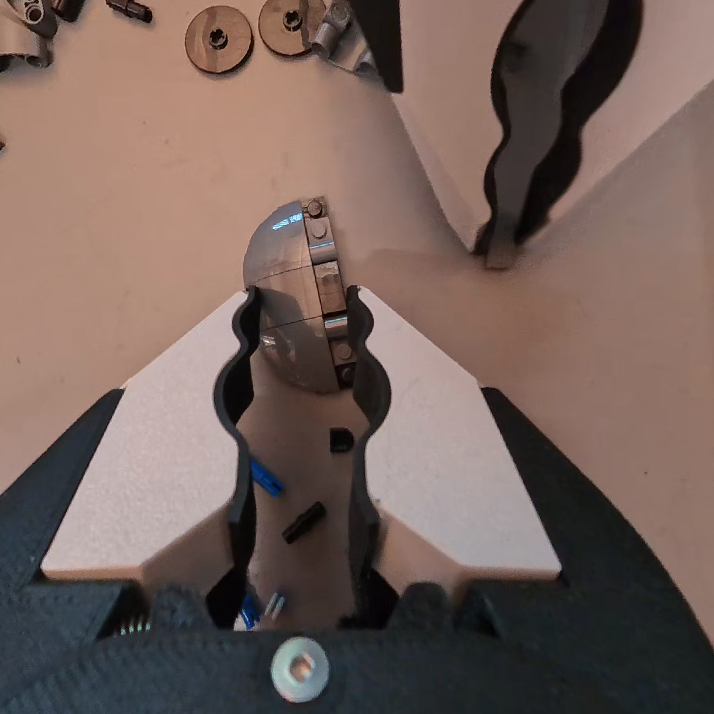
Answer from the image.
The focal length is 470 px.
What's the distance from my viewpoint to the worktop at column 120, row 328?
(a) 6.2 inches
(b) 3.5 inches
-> (a)
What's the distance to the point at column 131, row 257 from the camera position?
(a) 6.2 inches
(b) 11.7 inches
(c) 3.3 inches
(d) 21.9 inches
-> (a)
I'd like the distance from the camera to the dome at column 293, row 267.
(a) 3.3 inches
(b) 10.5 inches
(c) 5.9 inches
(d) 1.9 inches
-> (c)
